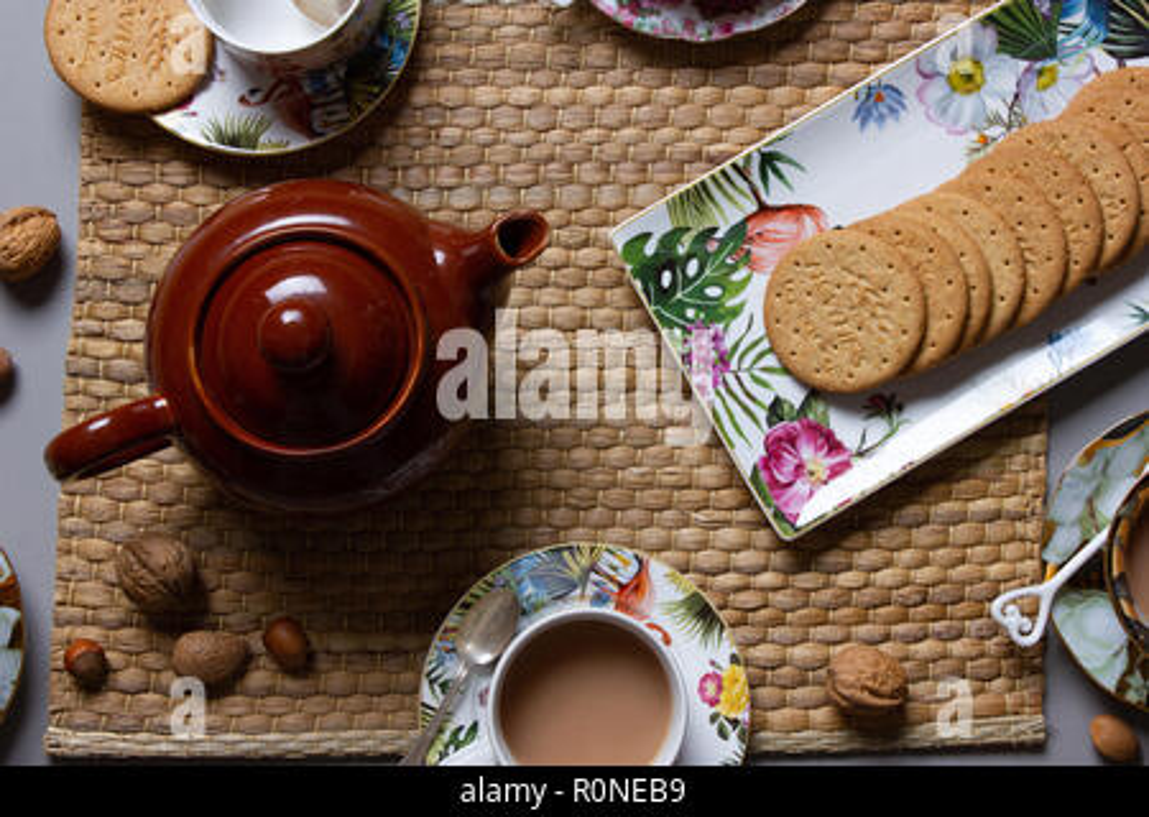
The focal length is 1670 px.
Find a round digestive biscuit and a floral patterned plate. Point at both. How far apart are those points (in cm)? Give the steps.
Round digestive biscuit: at (843, 312), depth ≈ 79.8 cm
Floral patterned plate: at (619, 596), depth ≈ 79.7 cm
Offset in the image plane ≈ 17.3 cm
Depth offset = 79.8 - 79.7 = 0.1 cm
Total distance = sqrt(offset in the image plane^2 + depth offset^2) = sqrt(17.3^2 + 0.1^2) = 17.3 cm
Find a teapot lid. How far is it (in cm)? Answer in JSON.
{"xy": [307, 345], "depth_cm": 64.2}
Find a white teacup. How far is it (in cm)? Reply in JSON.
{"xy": [614, 621], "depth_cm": 76.5}
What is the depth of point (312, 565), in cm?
81.2
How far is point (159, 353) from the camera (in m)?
0.693
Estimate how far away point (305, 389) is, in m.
0.666
